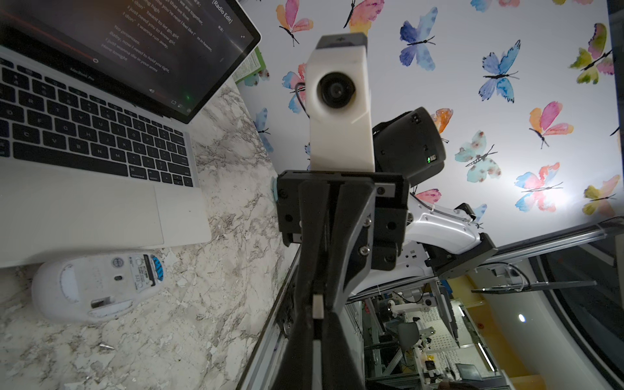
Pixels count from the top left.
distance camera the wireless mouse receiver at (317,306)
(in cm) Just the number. 8.9
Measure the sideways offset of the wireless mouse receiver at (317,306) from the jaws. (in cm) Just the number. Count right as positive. 0.1
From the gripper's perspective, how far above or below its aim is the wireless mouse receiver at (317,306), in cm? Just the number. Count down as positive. -1.1
